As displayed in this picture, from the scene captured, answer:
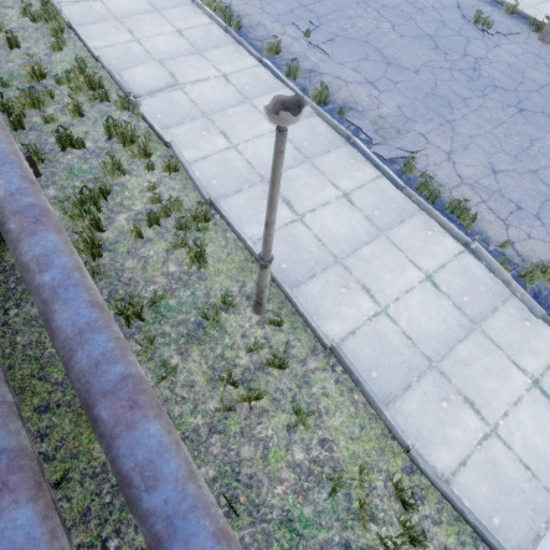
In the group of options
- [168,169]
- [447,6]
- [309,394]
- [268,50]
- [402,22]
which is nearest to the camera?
[309,394]

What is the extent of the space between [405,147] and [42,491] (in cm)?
746

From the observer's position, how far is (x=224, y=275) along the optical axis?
5.83m

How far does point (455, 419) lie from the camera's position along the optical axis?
5049mm

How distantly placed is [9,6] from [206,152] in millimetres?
6404

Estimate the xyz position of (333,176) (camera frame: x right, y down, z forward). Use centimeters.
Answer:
(107, -181, 707)

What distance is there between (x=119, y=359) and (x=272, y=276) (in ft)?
8.31

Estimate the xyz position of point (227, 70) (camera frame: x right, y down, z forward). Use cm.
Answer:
(-102, -451, 846)

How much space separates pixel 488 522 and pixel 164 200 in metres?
6.06

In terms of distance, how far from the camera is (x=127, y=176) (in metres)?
6.63

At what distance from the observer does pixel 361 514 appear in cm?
437

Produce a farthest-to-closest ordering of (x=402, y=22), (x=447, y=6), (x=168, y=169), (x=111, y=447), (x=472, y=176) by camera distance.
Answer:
(x=447, y=6)
(x=402, y=22)
(x=472, y=176)
(x=168, y=169)
(x=111, y=447)

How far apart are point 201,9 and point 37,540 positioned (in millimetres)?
10837

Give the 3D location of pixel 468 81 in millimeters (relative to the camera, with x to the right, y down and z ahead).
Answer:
(4760, -4774, 9202)

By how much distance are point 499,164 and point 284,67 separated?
5101 millimetres

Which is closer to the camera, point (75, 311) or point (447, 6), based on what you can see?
point (75, 311)

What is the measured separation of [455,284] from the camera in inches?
240

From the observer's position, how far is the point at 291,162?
7168 mm

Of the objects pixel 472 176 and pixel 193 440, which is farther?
pixel 472 176

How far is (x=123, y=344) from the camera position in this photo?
13.2 feet

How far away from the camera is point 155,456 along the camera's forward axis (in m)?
3.42

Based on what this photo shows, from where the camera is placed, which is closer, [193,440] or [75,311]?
[75,311]

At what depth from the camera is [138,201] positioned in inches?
251
